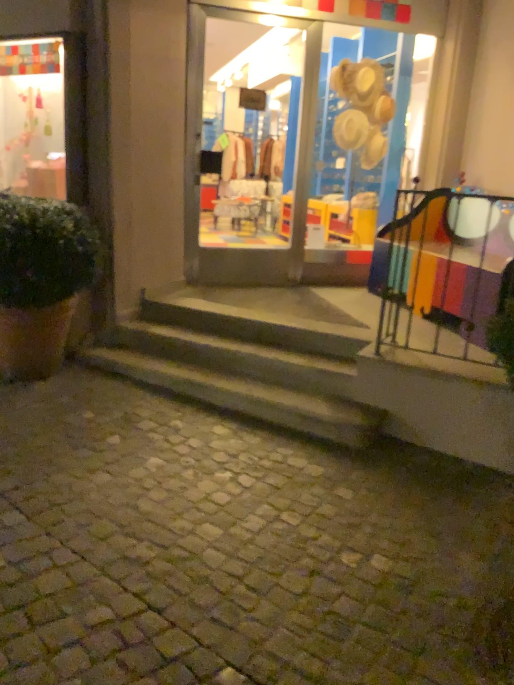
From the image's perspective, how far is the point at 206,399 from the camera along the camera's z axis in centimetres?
324

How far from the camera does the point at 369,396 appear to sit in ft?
10.2

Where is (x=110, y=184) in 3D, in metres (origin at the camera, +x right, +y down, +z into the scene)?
(-0.91, -0.93, 3.56)

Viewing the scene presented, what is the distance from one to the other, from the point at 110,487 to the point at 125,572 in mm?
531

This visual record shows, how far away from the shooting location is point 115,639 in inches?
64.8

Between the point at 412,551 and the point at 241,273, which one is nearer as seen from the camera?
the point at 412,551

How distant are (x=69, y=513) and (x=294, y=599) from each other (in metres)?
0.91

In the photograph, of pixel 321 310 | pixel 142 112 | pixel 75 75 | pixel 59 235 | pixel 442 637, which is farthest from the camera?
pixel 321 310

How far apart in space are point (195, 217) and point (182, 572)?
3247 millimetres

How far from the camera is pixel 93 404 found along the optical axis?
3115 millimetres

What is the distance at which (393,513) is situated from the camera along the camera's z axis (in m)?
2.38

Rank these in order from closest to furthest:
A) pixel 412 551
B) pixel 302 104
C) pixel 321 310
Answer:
pixel 412 551 < pixel 321 310 < pixel 302 104

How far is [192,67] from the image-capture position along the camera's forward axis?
14.0ft

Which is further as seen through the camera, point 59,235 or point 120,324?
point 120,324

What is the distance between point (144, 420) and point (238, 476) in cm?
69

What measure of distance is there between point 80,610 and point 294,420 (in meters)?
1.52

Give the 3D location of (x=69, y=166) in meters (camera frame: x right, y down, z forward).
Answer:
(-1.17, -1.06, 3.61)

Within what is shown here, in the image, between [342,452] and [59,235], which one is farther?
[59,235]

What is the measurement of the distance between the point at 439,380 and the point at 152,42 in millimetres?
2731

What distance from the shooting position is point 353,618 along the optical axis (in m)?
1.81

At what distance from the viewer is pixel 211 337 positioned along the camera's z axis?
3709 millimetres

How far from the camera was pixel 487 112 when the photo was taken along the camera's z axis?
4422 millimetres

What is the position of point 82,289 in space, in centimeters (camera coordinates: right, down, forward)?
(-106, -28, 351)
